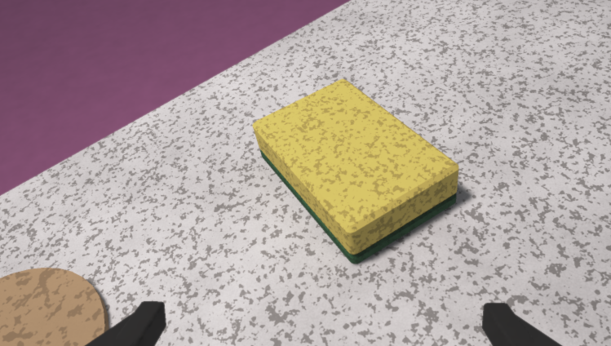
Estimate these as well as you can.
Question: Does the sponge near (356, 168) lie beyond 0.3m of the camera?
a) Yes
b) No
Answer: b

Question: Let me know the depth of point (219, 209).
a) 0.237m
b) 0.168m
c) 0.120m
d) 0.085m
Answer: a

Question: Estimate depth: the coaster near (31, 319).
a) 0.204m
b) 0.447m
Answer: a

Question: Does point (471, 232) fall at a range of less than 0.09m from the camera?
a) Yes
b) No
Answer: b

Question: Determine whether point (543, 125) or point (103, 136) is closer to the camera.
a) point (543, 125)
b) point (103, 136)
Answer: a

